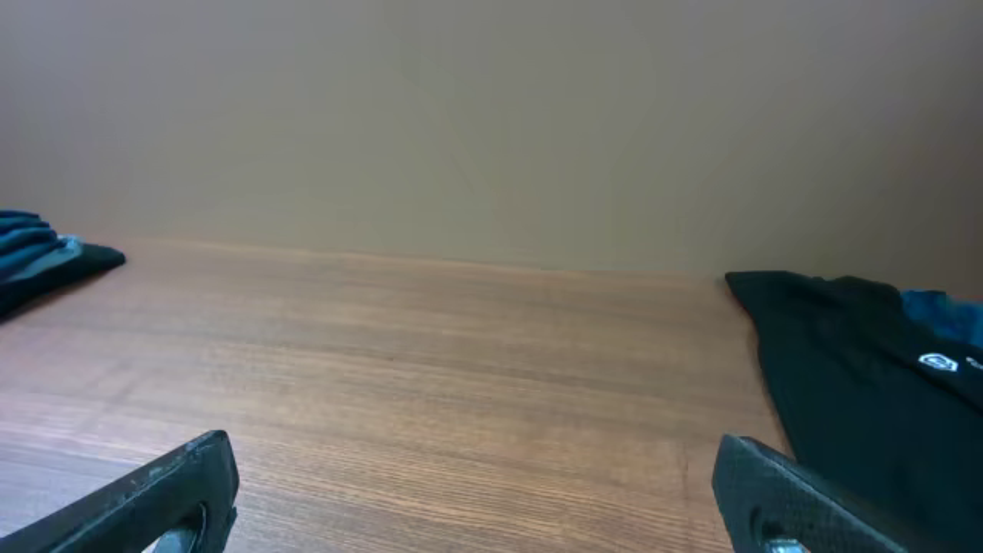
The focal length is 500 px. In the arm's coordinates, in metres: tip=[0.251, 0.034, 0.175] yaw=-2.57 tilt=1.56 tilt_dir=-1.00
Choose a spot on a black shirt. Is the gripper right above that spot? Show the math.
Black shirt: at (845, 384)
Where the gripper would land: below the image
Gap right in the image ~ 0.283 m
Gap up in the image ~ 0.247 m
Image right, in the arm's axes = (cos(yaw), sin(yaw)) = (cos(-2.57), sin(-2.57)) = (-0.841, -0.541)
Image up, in the arm's axes = (-sin(yaw), cos(yaw)) = (0.541, -0.841)
Move = gap right * image right + gap up * image up = 0.283 * (-0.841, -0.541) + 0.247 * (0.541, -0.841) = (-0.104, -0.361) m
Target = tip + move = (0.251, 0.034) + (-0.104, -0.361) = (0.147, -0.327) m
Distance to move = sqrt((-0.104)**2 + (-0.361)**2) = 0.376 m
Lined up (within 0.02 m)? 0.376 >= 0.02, so no
